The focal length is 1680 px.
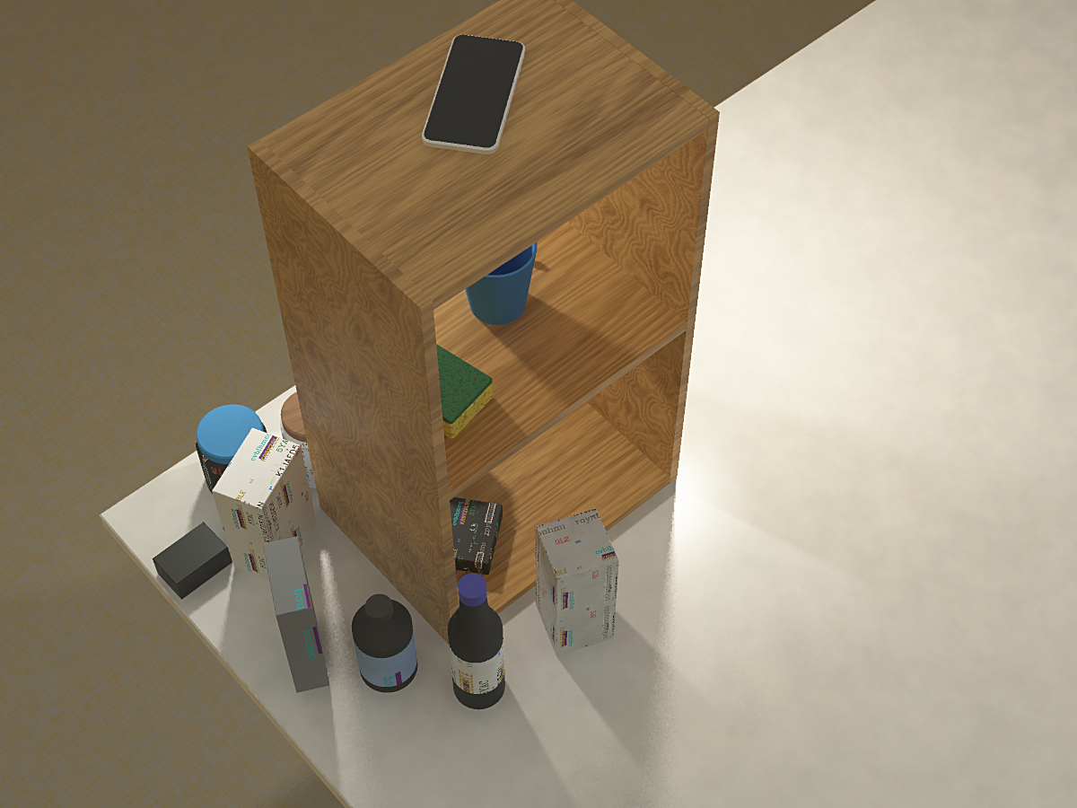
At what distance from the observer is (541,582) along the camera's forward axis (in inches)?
75.17

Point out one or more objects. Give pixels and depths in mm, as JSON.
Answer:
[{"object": "box", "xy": [475, 533], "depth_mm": 2005}]

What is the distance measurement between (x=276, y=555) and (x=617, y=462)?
0.480 meters

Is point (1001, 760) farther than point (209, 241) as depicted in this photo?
No

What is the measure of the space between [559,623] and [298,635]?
0.293 meters

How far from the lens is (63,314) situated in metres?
3.107

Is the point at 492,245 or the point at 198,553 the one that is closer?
the point at 492,245

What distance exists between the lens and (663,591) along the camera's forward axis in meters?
2.004

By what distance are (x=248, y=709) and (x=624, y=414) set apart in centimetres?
91.9

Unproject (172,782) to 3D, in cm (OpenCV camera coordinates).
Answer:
(-56.0, 57.9, 256.9)

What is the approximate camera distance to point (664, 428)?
2.018m

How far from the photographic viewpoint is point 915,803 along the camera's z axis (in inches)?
72.72

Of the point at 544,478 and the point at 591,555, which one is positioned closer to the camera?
the point at 591,555

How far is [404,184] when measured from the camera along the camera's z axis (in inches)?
60.41

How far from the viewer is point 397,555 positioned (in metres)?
1.925

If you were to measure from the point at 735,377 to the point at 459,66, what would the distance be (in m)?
0.726

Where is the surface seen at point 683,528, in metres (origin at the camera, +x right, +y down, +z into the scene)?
(0.178, 0.152, 2.055)

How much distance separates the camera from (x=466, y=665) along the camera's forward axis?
6.004 feet
